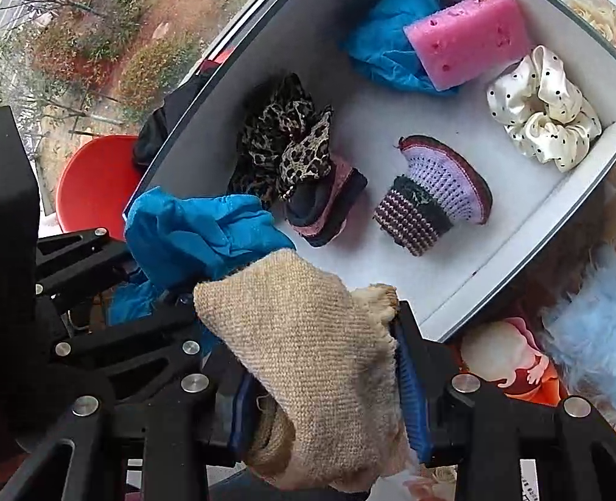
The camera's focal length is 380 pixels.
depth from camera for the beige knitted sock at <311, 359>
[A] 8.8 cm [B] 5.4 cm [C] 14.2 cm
A
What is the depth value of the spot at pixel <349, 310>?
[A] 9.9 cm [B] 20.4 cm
A
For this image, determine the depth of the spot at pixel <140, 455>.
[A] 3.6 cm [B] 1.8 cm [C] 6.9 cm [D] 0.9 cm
C
